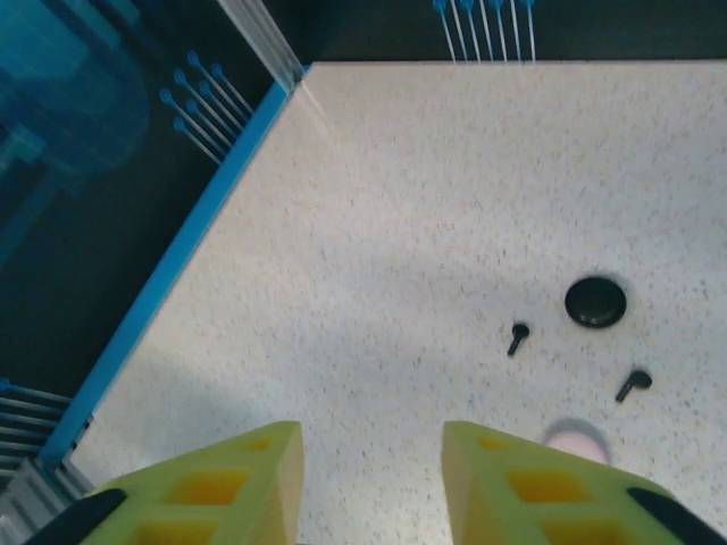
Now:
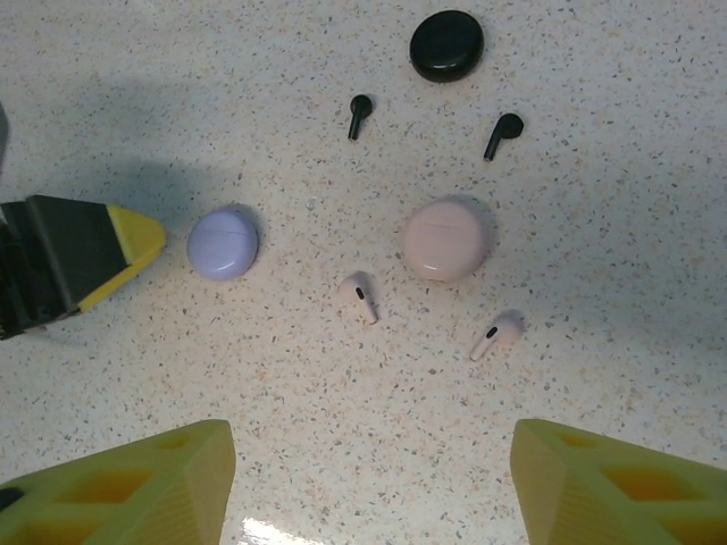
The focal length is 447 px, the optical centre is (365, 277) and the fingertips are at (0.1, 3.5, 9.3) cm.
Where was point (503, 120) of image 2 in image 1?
[635, 375]
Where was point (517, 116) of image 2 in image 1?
[647, 374]
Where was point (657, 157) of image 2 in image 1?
out of view
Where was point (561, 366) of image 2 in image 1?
out of view
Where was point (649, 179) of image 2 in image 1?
out of view
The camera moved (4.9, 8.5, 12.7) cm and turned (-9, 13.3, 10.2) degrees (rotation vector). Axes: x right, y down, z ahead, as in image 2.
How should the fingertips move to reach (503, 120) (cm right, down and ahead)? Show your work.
Match in image 1: (635, 375)
Lens distortion: small
Without the rotation = (635, 375) rotated by (9, -13.3, -10.2) degrees = (512, 262)
Disparity in y = 262 - 120 = 142 px
Pixels from centre = 262 - 277 = -15 px
Depth = (focal length * move down - pixels from centre * move ahead) / disparity = (447 * 8.5 - (-15) * 12.7) / 142 = (3799.5 - (-190.5)) / 142 = 3990 / 142 = 28.1 cm
Right of the camera = (x - centre x) * depth / focal length = (503 - 365) * 28.1 / 447 = 8.7 cm
Down from the camera = (y - centre y) * depth / focal length = (120 - 277) * 28.1 / 447 = -9.9 cm
From the fingertips = (right, down, depth) - fingertips = (8.7, -9.9, 28.1) - (0.1, 3.5, 9.3) = (8.6, -13.4, 18.8) cm
Between the fingers? no
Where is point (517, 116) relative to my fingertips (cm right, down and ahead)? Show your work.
Match in image 1: (647, 374)
Lens distortion: small
Without the rotation = (647, 374) rotated by (9, -13.3, -10.2) degrees = (521, 259)
Disparity in y = 259 - 116 = 143 px
Pixels from centre = 259 - 277 = -18 px
Depth = (focal length * move down - pixels from centre * move ahead) / disparity = (447 * 8.5 - (-18) * 12.7) / 143 = (3799.5 - (-228.6)) / 143 = 4028.1 / 143 = 28.2 cm
Right of the camera = (x - centre x) * depth / focal length = (517 - 365) * 28.2 / 447 = 9.6 cm
Down from the camera = (y - centre y) * depth / focal length = (116 - 277) * 28.2 / 447 = -10.2 cm
From the fingertips = (right, down, depth) - fingertips = (9.6, -10.2, 28.2) - (0.1, 3.5, 9.3) = (9.5, -13.7, 18.9) cm
Between the fingers? no
